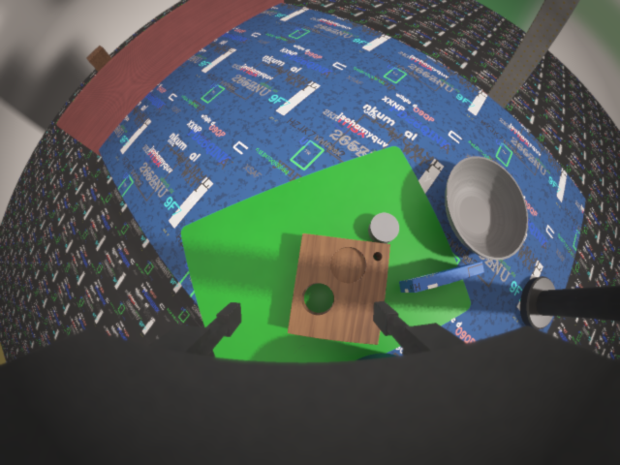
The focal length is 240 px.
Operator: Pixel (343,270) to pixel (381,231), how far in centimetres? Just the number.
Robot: 7
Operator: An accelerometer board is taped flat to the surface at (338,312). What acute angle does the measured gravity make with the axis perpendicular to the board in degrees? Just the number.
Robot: 0
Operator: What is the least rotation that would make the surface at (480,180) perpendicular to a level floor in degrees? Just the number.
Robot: 45
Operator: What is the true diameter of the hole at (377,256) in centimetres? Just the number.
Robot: 1
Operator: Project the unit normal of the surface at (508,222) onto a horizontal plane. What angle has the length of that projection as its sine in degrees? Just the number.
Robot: 49
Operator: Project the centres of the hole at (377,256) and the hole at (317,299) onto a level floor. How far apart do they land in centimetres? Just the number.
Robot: 9
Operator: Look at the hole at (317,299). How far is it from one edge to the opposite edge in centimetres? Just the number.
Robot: 4
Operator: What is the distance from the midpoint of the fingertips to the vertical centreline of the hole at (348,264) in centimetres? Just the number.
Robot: 6
